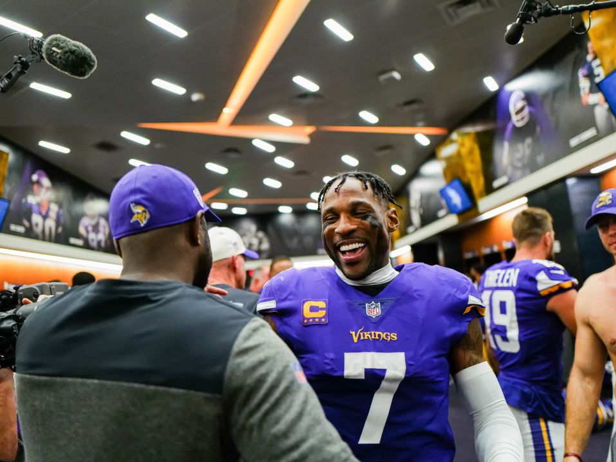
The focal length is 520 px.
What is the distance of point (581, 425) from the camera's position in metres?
2.37

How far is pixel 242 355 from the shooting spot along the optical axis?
950 mm

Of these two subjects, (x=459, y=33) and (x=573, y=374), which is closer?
(x=573, y=374)

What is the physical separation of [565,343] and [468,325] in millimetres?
6750

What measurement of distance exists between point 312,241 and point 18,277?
417 inches

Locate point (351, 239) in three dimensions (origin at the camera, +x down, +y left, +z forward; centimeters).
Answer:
(3, -15, 184)

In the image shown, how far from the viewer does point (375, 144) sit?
11647 mm

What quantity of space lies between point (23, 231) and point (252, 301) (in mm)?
9514

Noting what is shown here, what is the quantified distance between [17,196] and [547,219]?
10447 millimetres

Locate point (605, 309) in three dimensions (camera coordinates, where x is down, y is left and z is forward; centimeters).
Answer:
(36, -137, 243)

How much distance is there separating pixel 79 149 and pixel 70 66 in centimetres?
973

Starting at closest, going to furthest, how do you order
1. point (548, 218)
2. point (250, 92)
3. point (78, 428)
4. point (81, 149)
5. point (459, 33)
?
point (78, 428) < point (548, 218) < point (459, 33) < point (250, 92) < point (81, 149)

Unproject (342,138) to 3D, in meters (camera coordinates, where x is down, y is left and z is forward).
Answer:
(-1.99, -0.73, 11.20)

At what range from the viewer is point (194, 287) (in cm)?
109

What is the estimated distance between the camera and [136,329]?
1012mm

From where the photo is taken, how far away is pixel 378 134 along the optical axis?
10.9m

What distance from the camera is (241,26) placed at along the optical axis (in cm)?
636

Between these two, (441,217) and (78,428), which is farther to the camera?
(441,217)

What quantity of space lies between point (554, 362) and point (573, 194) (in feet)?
15.1

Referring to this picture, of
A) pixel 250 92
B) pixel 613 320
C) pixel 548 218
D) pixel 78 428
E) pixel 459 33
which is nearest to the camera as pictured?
pixel 78 428

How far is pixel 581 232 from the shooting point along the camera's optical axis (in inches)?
281

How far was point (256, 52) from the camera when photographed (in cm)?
732

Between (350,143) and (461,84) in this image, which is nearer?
(461,84)
